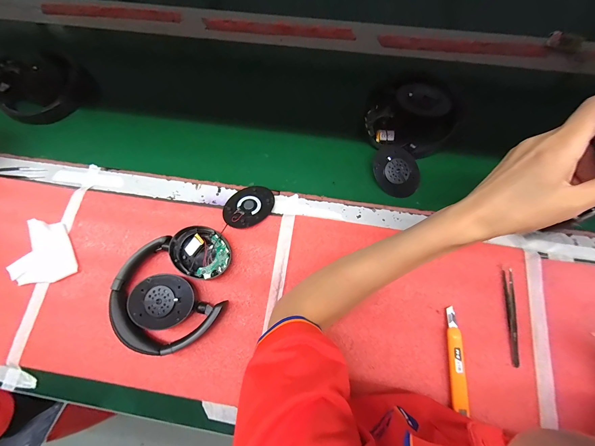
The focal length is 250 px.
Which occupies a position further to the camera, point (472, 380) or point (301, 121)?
point (301, 121)

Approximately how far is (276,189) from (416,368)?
33.0cm

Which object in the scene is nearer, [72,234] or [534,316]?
[534,316]

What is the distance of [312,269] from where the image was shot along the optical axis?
38.1 cm

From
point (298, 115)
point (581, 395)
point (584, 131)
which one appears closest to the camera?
point (584, 131)

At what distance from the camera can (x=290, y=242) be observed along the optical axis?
0.39 meters

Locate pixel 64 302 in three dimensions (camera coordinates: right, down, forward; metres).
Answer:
(-0.344, 0.118, 0.376)

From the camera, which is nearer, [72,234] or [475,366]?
[475,366]

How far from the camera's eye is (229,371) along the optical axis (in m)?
0.34

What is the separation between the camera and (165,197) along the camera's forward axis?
0.43 m

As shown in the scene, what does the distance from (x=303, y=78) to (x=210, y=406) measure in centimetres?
84.3

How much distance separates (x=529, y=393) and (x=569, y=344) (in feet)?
0.28

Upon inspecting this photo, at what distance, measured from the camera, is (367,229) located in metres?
0.39

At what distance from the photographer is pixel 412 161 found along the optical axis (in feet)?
1.37

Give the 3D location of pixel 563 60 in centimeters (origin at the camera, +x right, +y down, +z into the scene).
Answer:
(48.5, -29.6, 46.5)

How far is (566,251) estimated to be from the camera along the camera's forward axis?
37.7cm

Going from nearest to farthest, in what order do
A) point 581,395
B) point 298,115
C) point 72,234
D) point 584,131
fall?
1. point 584,131
2. point 581,395
3. point 72,234
4. point 298,115

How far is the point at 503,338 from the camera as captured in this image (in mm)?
342

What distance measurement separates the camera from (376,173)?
0.41m

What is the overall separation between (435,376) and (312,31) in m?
0.63

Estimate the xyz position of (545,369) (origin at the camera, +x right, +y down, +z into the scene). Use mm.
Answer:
(320, 188, 328)

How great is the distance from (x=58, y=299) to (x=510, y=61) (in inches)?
33.94

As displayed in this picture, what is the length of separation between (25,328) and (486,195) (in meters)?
0.60
